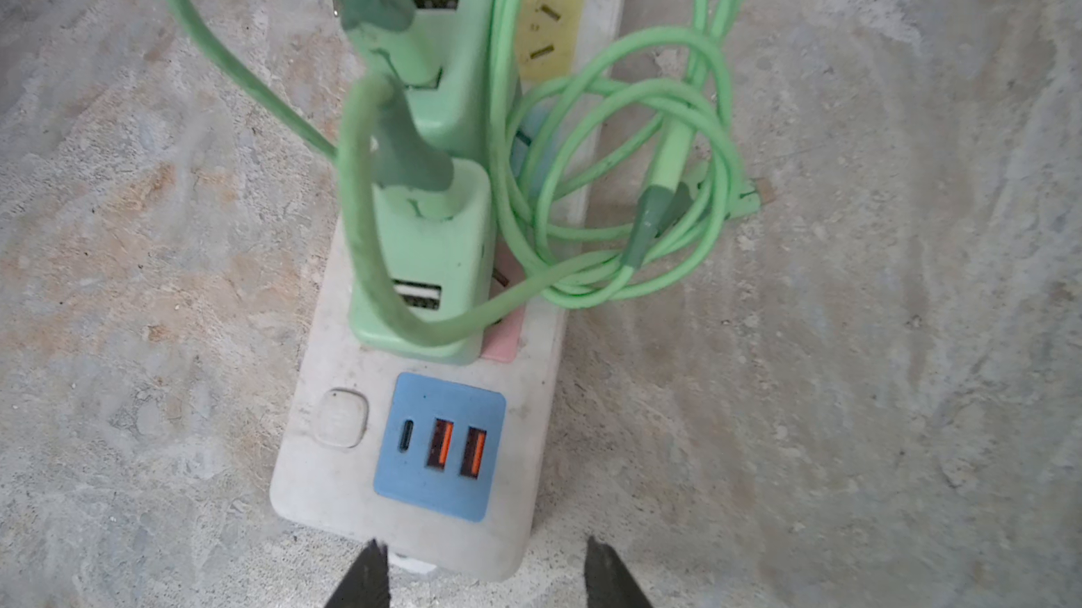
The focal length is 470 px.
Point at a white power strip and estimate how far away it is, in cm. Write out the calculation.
Pixel: (323, 487)
Opposite edges: (299, 377), (544, 440)
Size in pixels = √((544 − 299)² + (440 − 377)²) = 253 px
Actual size ≈ 7.7 cm
Distance = focal length × actual size / size in pixels = 470 × 7.7 / 253 = 14.3 cm
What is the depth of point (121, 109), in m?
0.214
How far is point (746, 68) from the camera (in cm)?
17.3
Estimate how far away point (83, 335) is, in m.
0.198
